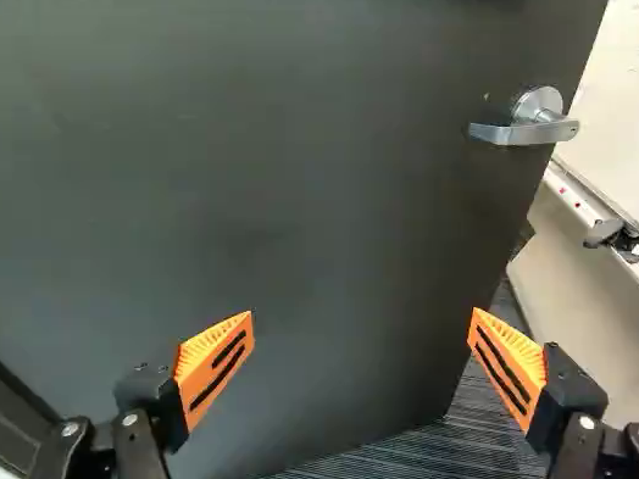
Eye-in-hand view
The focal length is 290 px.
Of the two, the spot at pixel column 359, row 378 and the door panel seen at column 233, row 190, the one nearest the camera is the door panel seen at column 233, row 190.
The direct distance between the door panel seen at column 233, row 190 and the silver lever handle seen at column 528, row 128 works out to 15.2 in.
The depth at the silver lever handle seen at column 528, row 128 is 13.8 in.
